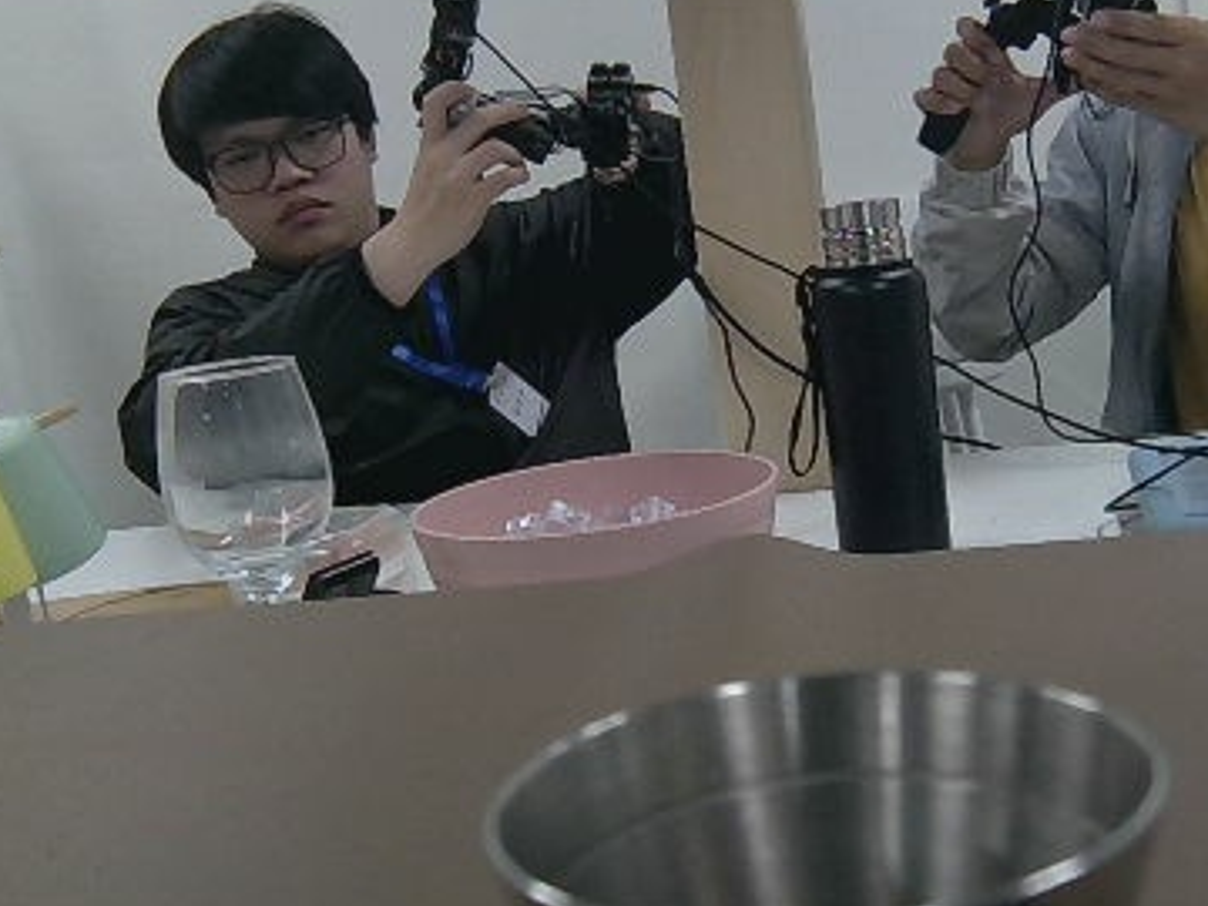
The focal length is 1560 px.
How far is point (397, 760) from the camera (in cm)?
45.2
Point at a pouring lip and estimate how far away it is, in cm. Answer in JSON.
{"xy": [538, 890], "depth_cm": 9.7}
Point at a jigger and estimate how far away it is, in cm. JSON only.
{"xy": [733, 843], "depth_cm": 12.8}
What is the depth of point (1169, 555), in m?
0.561
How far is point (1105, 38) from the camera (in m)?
1.192
